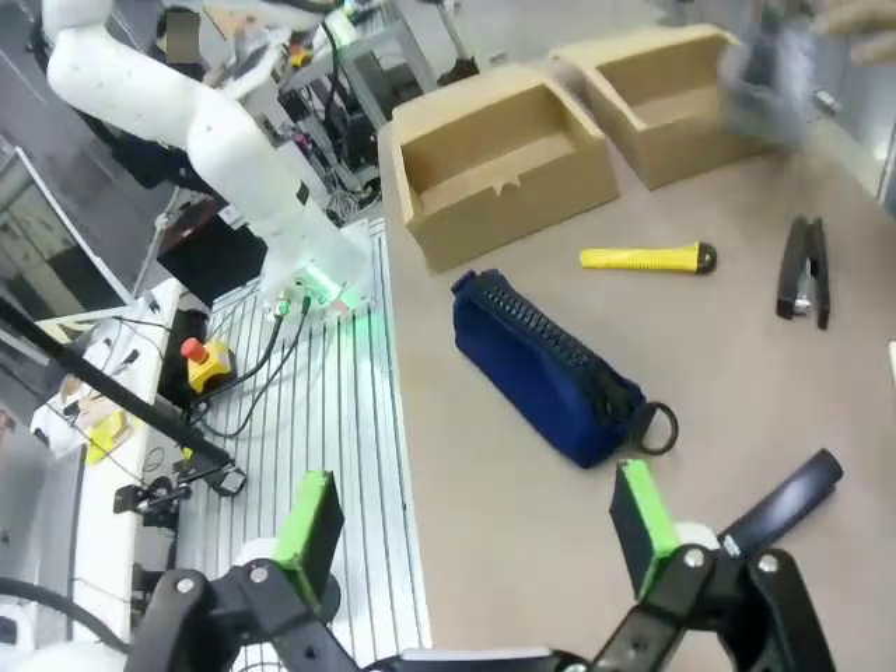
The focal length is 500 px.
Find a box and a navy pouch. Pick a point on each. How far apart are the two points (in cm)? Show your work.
Box: pixel (499, 157), depth ≈ 68.8 cm
Navy pouch: pixel (570, 395), depth ≈ 35.9 cm
Offset across the image ≈ 30.6 cm
Depth offset = 68.8 − 35.9 = 32.9 cm
Total distance = √(offset across the image² + depth offset²) = √(30.6² + 32.9²) = 44.9 cm
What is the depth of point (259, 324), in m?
0.918
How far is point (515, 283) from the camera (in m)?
0.548
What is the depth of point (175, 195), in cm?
399.0
